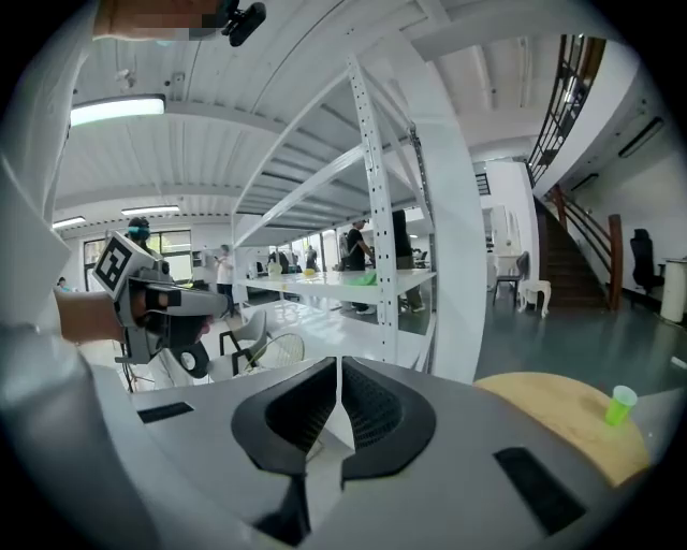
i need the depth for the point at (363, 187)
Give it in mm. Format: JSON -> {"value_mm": 718}
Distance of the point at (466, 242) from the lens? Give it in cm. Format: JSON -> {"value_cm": 60.5}
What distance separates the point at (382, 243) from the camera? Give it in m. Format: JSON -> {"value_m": 0.410}
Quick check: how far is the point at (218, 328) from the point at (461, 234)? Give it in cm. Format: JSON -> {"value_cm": 411.1}
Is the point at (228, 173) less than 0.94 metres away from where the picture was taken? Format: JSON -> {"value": false}
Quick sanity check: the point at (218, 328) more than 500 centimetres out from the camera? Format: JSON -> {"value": false}
